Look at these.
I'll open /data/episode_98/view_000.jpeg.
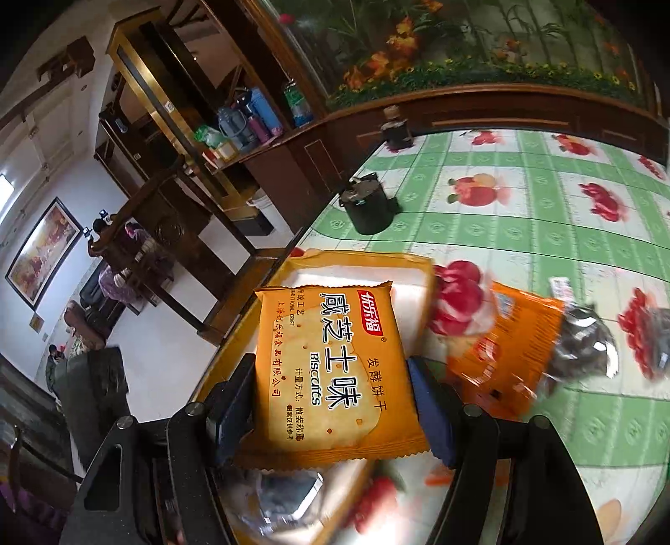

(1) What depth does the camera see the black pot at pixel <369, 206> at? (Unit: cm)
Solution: Close to 30.5 cm.
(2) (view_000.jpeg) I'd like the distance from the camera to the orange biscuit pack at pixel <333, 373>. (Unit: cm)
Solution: That's 10.4 cm.
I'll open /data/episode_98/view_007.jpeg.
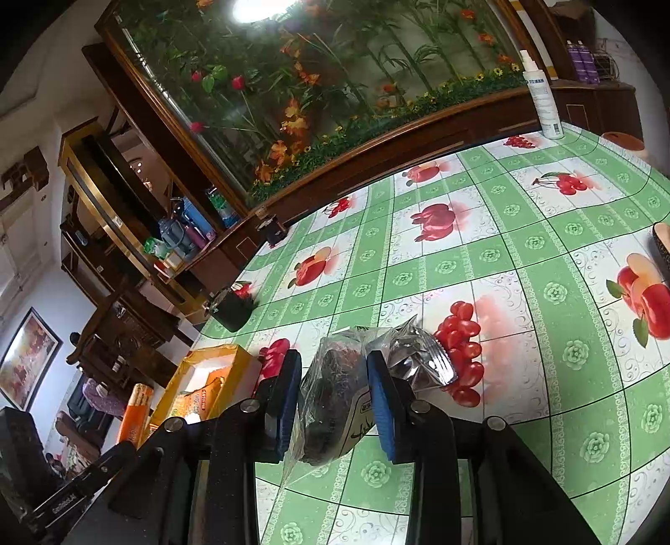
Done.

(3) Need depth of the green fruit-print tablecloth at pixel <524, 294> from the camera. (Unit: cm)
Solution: 17.1 cm.
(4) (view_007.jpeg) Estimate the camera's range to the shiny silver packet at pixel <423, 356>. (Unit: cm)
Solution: 16.9 cm or so.
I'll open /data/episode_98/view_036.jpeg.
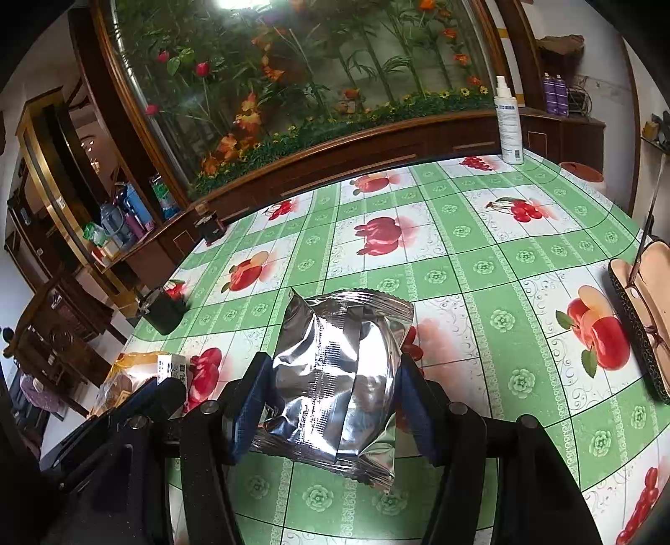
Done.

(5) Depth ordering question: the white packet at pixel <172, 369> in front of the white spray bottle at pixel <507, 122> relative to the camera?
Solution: yes
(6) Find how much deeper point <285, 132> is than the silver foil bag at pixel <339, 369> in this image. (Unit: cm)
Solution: Around 95.9 cm deeper.
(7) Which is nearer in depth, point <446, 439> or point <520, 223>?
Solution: Looks like point <446, 439>.
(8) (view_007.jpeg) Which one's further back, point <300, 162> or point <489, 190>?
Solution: Point <300, 162> is farther.
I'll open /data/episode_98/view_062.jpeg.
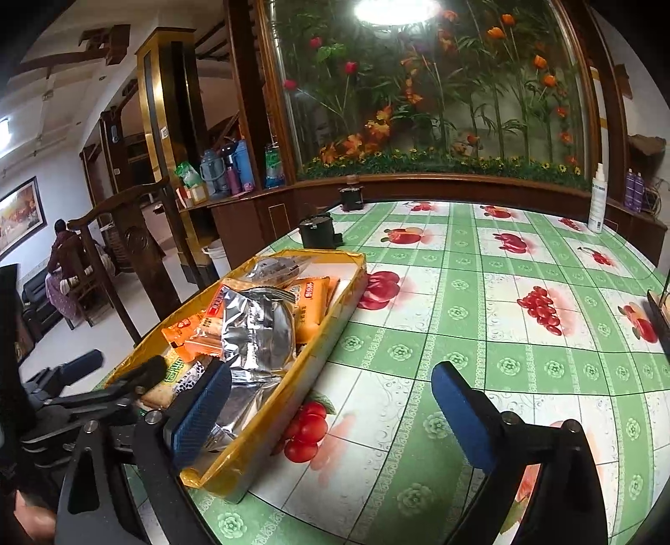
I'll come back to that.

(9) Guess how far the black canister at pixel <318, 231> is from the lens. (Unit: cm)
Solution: 41.6 cm from the camera.
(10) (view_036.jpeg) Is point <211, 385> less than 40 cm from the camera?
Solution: yes
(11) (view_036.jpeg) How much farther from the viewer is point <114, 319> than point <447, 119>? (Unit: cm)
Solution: 170.9 cm farther.
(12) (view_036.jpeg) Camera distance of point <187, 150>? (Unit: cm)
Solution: I'd estimate 109.3 cm.
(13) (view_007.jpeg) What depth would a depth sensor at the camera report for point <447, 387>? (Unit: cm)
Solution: That's 16.2 cm.
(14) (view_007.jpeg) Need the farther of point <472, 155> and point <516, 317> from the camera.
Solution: Point <472, 155>.
